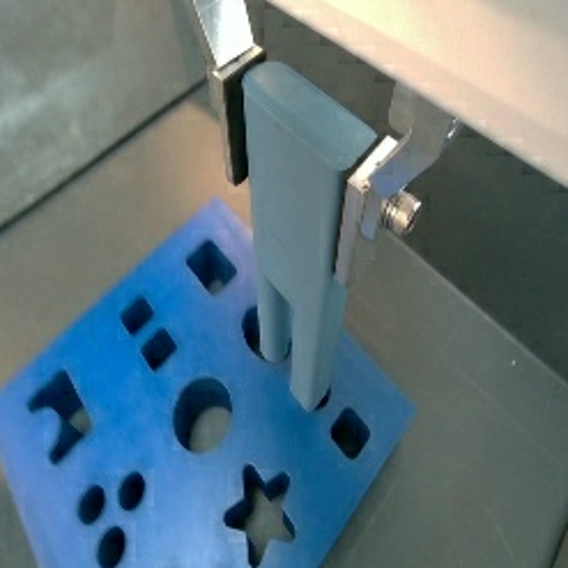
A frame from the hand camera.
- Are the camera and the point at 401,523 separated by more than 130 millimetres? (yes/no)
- Yes.
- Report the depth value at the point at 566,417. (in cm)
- ~30.3 centimetres.
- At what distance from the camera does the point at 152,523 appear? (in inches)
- ~9.0 inches.
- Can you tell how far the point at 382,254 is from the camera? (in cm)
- ~37.9 centimetres.
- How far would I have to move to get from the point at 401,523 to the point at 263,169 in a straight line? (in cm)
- ~23.6 centimetres.
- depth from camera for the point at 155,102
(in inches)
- ~19.0 inches.
